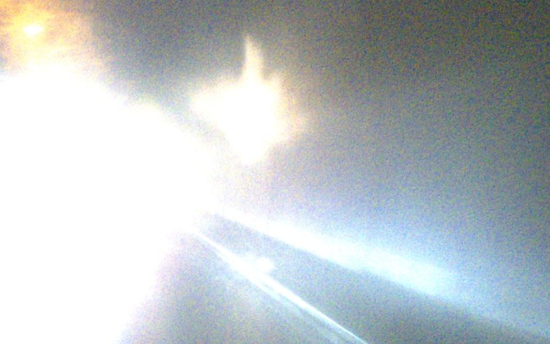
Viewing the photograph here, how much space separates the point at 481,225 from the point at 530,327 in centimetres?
166

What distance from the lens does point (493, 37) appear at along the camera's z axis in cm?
1111

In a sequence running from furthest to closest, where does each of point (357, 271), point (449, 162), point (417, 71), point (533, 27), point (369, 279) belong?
point (357, 271) → point (369, 279) → point (417, 71) → point (449, 162) → point (533, 27)

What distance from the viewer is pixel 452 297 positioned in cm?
1204

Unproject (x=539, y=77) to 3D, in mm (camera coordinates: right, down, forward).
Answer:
(2311, -793, 10155)

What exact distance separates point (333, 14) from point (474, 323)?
7.86 meters

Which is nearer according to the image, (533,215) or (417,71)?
(533,215)

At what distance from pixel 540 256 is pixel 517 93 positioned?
1.63 m

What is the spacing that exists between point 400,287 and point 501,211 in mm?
3305

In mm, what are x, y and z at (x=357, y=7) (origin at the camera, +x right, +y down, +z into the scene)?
(1173, -2260, 16344)

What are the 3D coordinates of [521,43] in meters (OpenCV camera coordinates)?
(2.19, -1.10, 10.34)

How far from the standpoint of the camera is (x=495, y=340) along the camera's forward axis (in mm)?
9978

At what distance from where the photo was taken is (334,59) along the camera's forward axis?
18.5 metres

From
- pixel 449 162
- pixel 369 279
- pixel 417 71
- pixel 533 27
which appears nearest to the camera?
pixel 533 27

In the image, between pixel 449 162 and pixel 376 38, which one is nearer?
pixel 449 162

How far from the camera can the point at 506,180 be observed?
428 inches

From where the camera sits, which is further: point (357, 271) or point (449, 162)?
point (357, 271)

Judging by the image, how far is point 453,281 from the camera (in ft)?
39.3

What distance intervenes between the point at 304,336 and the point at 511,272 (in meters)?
2.00

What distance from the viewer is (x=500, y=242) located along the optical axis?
1098 cm

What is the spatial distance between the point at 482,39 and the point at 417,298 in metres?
3.15

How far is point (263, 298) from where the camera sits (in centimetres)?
1438

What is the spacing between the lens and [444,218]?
12.9m
